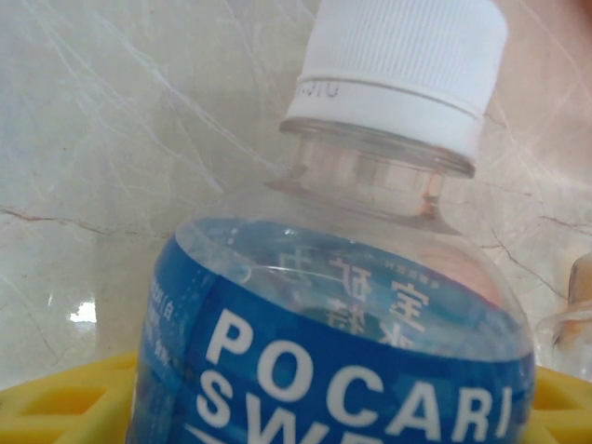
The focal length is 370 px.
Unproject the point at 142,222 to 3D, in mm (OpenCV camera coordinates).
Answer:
(-38, 0, 91)

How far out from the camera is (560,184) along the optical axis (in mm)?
113

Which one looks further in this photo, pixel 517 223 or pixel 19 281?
pixel 517 223

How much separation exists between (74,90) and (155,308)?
0.183 feet

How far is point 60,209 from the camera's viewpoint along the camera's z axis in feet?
0.283

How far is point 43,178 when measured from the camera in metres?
0.084

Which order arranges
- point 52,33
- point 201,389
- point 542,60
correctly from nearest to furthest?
point 201,389, point 52,33, point 542,60

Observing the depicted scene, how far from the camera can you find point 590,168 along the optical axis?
11.4 cm

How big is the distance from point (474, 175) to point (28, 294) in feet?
0.394

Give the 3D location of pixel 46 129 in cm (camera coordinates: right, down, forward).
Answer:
(-5.7, -2.1, 8.2)

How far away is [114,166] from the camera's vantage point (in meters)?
0.087

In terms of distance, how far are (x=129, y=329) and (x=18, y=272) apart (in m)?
0.030

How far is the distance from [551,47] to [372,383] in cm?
10.8

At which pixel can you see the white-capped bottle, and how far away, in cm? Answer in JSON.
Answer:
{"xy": [352, 371], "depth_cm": 4.8}

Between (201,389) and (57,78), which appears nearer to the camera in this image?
(201,389)

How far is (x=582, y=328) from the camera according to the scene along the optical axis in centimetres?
12.4

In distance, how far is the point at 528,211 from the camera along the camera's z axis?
113mm

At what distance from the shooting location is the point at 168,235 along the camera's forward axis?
0.305 ft
